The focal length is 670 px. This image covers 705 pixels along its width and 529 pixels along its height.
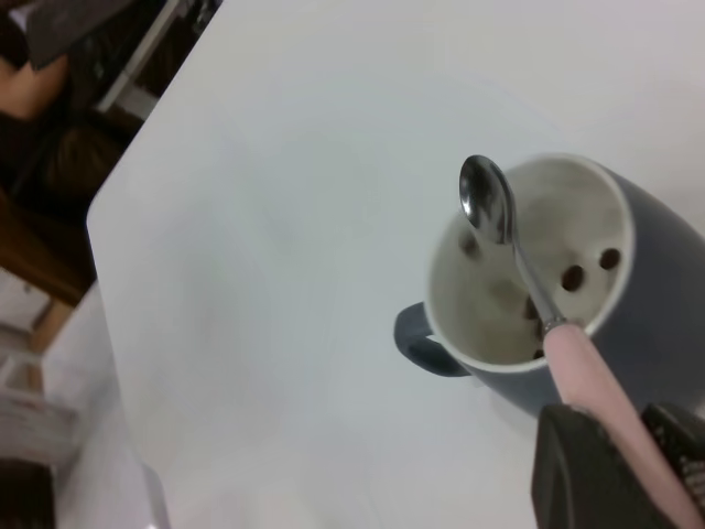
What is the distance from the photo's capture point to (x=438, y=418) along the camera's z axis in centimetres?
33.6

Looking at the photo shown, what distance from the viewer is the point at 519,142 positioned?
0.365 meters

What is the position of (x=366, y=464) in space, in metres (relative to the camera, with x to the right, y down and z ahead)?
(0.010, 0.103, 0.358)

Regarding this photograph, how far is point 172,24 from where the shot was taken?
117.1cm

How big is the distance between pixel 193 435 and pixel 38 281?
1.619 metres

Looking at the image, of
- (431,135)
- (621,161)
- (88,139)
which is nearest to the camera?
(621,161)

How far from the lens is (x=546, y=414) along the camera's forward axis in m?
0.120

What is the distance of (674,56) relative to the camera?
0.315 m

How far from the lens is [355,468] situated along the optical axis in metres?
0.363

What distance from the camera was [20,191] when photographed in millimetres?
1775

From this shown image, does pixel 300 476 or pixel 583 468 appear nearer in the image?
pixel 583 468

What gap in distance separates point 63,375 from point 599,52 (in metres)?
1.357

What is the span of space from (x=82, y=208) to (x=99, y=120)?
26.4 cm

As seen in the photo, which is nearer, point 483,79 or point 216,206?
point 483,79

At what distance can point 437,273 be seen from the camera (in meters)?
0.252

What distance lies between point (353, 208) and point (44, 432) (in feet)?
3.464

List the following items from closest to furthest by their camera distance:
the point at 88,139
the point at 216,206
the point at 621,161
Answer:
the point at 621,161
the point at 216,206
the point at 88,139

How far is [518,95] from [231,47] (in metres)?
0.395

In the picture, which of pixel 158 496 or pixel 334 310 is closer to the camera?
pixel 334 310

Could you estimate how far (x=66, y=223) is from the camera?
1.935 m

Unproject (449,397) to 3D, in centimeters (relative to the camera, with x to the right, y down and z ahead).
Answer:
(5.2, 6.3, 33.6)

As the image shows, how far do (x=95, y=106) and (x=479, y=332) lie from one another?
1121 millimetres

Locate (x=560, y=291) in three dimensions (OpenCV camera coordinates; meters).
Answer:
(0.077, 0.007, 0.243)
